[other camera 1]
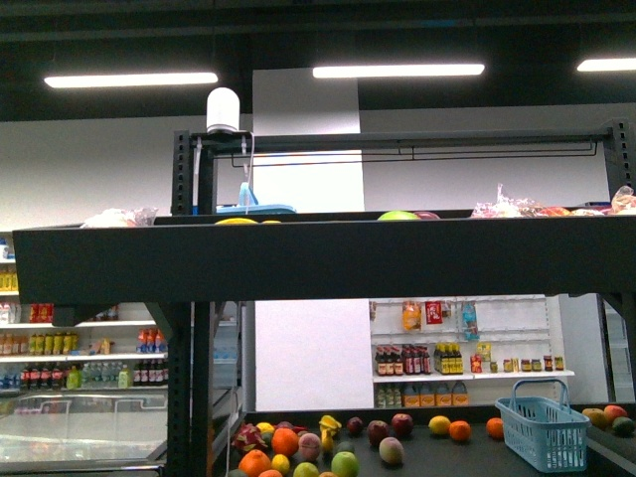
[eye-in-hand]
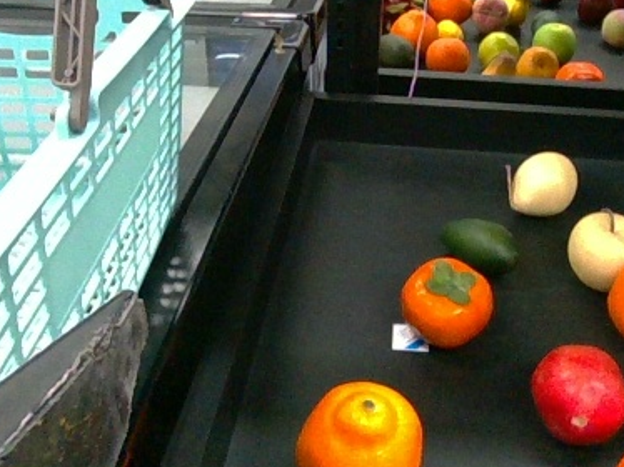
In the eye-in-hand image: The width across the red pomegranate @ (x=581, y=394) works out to 3 inches.
